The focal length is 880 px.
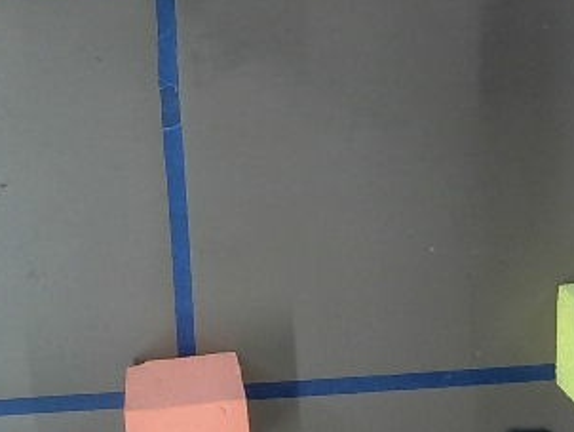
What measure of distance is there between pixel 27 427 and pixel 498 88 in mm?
322

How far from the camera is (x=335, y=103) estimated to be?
1.550ft

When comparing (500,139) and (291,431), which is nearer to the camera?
(500,139)

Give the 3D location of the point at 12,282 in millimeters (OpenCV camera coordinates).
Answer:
(-151, 37, 477)

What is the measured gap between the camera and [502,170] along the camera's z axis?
49.4cm

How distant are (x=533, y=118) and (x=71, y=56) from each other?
249mm

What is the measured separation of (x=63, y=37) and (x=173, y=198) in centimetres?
10.5

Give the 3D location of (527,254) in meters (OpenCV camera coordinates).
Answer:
(0.131, 0.020, 0.510)

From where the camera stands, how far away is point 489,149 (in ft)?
1.608

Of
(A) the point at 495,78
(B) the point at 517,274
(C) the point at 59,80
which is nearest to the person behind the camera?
(C) the point at 59,80

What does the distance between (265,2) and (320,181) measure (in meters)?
0.101

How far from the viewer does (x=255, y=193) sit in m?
0.480

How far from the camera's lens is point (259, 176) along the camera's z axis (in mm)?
478

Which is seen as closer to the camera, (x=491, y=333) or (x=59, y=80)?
(x=59, y=80)

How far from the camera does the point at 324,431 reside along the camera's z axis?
1.722ft

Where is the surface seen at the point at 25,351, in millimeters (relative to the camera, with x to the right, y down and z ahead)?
(-146, 76, 489)

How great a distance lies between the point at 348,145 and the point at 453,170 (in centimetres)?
5.9

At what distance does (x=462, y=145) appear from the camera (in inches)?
19.20

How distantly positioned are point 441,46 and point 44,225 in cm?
23.3

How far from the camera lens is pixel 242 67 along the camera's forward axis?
46.1 cm

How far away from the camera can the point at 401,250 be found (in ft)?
1.641

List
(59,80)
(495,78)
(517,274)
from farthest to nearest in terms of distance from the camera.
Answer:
(517,274) → (495,78) → (59,80)

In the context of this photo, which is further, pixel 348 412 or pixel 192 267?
pixel 348 412
